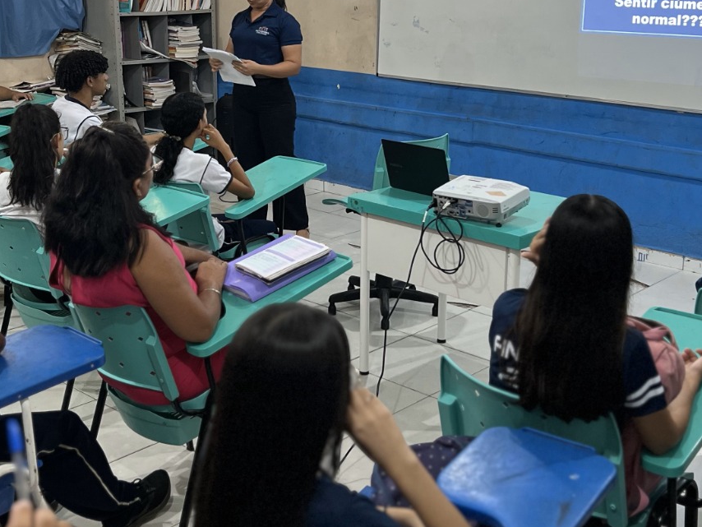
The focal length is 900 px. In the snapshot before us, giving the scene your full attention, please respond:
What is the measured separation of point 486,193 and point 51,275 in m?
1.45

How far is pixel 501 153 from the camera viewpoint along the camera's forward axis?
5.43m

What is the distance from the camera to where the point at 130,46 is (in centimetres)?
656

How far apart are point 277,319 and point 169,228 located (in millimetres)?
2382

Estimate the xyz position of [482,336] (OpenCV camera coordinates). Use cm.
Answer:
(57, 32, 401)

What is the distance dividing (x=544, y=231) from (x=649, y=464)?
480 mm

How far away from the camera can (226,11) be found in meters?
6.88

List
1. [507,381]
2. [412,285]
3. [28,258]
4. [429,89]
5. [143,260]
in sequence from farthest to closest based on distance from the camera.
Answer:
1. [429,89]
2. [412,285]
3. [28,258]
4. [143,260]
5. [507,381]

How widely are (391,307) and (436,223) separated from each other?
114cm

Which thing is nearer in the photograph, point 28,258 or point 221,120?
point 28,258

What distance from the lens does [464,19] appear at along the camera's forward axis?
540 cm

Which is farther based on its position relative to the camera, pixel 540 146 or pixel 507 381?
pixel 540 146

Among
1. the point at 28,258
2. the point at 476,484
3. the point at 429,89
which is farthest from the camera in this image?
the point at 429,89

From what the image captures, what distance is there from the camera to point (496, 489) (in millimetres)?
1480

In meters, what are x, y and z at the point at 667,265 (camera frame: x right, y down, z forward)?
(1.70, 0.01, 4.91)

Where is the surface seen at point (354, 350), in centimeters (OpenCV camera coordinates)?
(1, 36, 384)

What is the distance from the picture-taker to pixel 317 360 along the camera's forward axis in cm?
116

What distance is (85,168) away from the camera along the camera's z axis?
7.41ft

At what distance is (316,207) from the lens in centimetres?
599

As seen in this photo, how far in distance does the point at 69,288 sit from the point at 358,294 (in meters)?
2.10

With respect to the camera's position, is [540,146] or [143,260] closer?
[143,260]

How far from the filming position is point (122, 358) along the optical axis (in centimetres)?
232

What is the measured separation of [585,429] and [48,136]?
2.31 m
